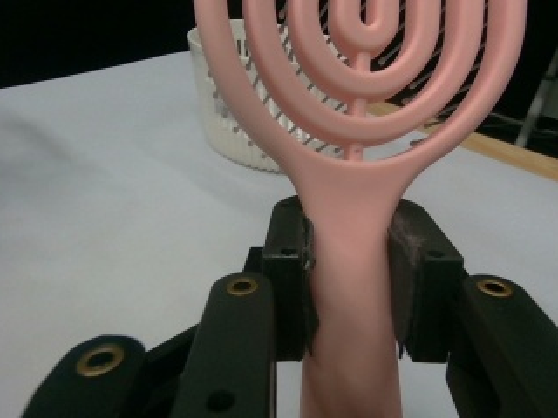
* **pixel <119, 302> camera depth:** 231 mm
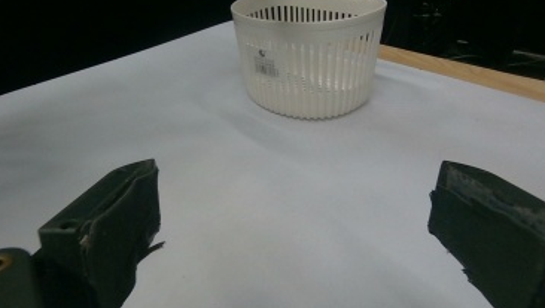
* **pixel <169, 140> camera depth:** 332 mm
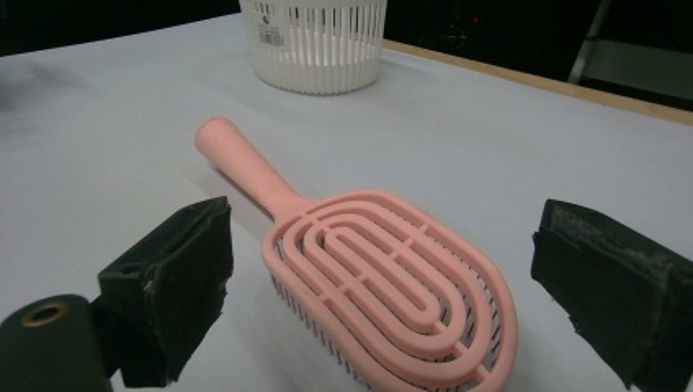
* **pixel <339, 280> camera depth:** 145 mm
